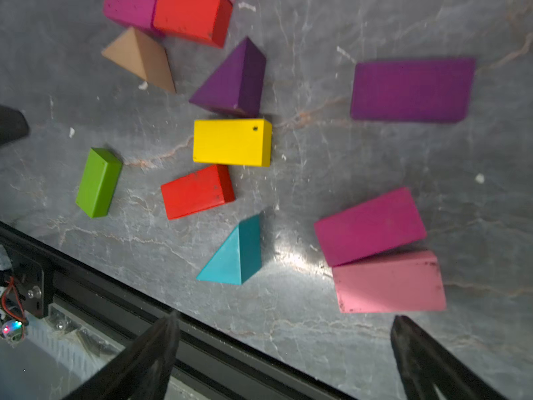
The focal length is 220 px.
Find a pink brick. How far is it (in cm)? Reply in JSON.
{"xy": [379, 225], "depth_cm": 13.4}
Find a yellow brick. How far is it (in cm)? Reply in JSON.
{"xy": [231, 142], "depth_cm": 16.3}
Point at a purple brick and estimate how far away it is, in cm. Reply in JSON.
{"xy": [419, 90], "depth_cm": 12.1}
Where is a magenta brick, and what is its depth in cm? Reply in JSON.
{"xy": [131, 13], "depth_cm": 18.7}
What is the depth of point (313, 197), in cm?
16.1
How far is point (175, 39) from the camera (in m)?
0.192
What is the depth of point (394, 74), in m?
0.125
